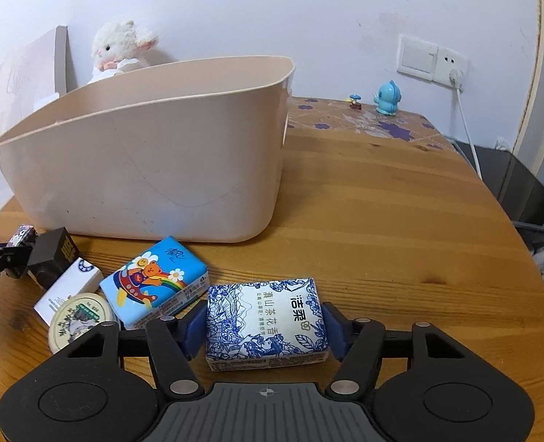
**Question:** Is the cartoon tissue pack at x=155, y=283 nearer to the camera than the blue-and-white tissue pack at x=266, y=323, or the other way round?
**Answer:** Closer: the blue-and-white tissue pack

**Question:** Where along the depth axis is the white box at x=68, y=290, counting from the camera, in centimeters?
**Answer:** 15.5 cm, roughly.

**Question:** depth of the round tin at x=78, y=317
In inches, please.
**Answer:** The depth is 5.2 in.

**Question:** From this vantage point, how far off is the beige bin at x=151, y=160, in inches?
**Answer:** Approximately 5.8 in.

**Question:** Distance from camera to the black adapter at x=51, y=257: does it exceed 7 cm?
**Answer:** yes

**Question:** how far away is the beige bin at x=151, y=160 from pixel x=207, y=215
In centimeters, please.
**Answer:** I get 5.4 cm.

